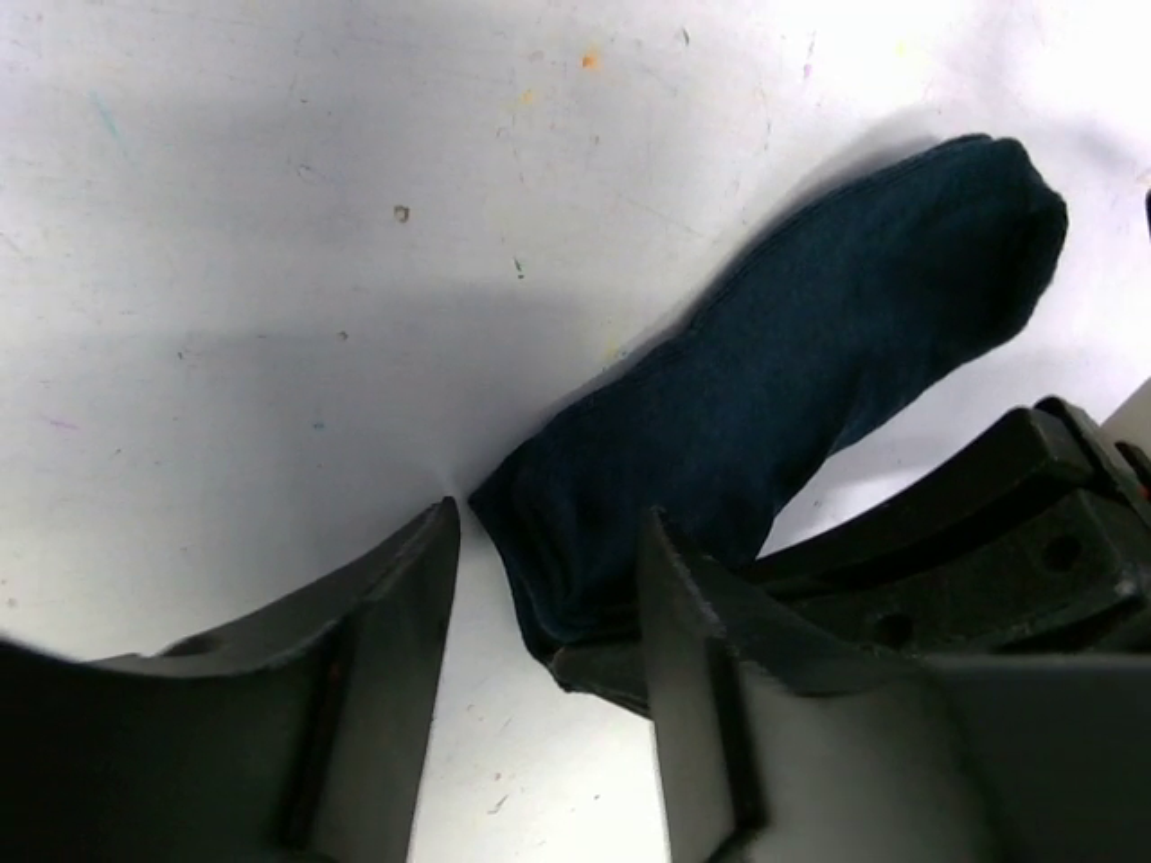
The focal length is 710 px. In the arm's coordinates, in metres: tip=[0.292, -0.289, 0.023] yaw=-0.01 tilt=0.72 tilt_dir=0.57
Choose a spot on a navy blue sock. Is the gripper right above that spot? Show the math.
Navy blue sock: at (921, 265)
Spot straight below the gripper: (530, 507)
Offset right in the image ≈ 0.126 m
Offset up in the image ≈ 0.035 m
Image right, in the arm's axes = (cos(yaw), sin(yaw)) = (cos(-0.01), sin(-0.01)) = (1.000, -0.010)
Image up, in the arm's axes = (-sin(yaw), cos(yaw)) = (0.010, 1.000)
Move = offset right × image right + offset up × image up = 0.126 × (1.000, -0.010) + 0.035 × (0.010, 1.000) = (0.126, 0.034) m
Target = tip + move = (0.292, -0.289) + (0.126, 0.034) = (0.418, -0.255) m
Length of the move = √(0.126² + 0.034²) = 0.131 m
Lined up (within 0.02 m)? 0.131 ≥ 0.02, so no
